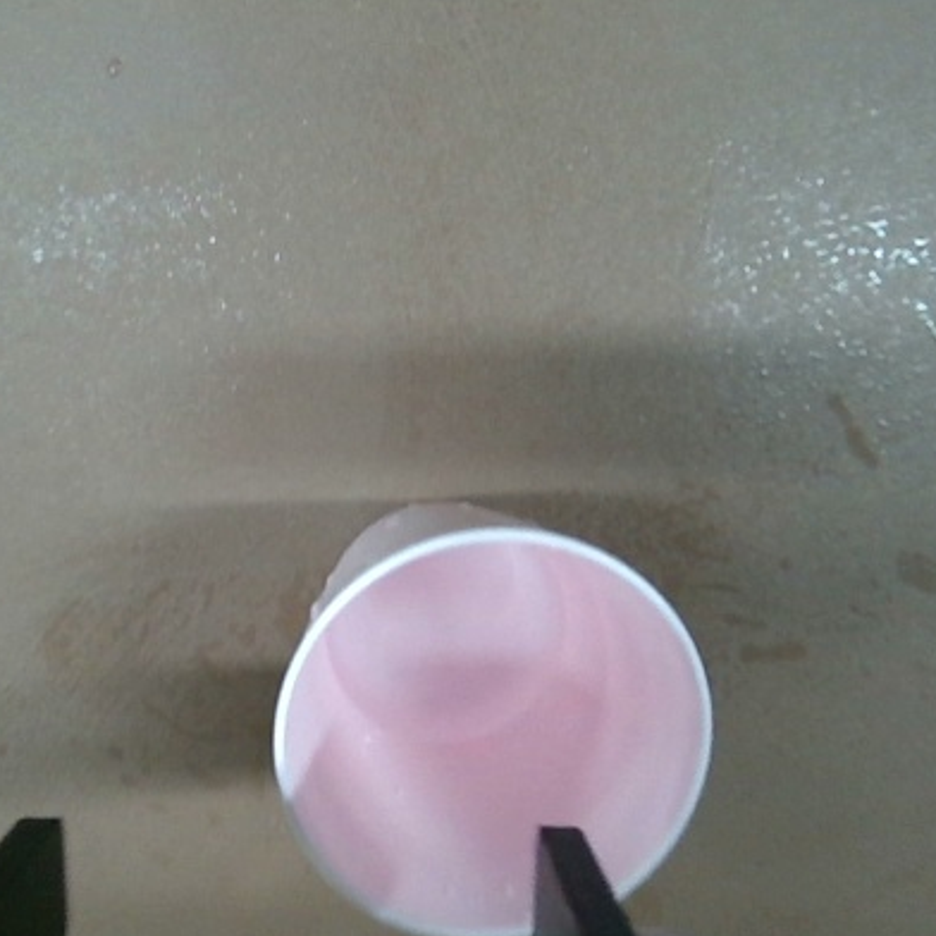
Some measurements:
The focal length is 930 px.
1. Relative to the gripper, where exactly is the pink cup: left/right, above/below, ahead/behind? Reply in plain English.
The move is 0.044 m right, 0.018 m up and 0.077 m forward.
